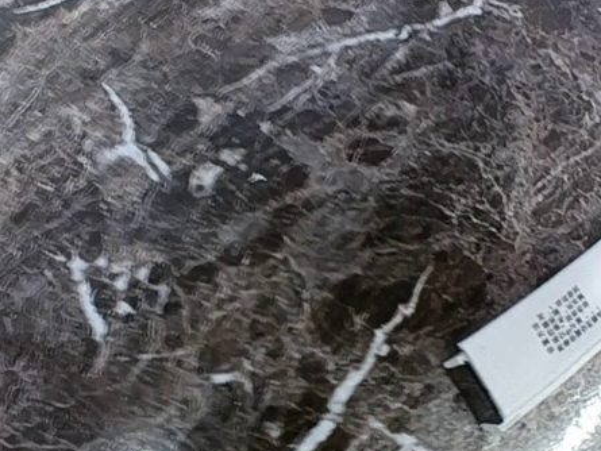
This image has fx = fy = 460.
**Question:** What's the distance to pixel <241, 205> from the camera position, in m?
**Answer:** 0.186 m.

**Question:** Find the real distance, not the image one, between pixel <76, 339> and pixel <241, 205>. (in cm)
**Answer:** 8.7 cm.

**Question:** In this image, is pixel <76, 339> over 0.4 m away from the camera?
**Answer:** No.

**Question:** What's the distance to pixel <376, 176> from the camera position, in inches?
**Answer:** 7.4 in.

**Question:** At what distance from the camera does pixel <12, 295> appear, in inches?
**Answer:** 7.0 in.

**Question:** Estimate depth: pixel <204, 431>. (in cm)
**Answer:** 15.4 cm.

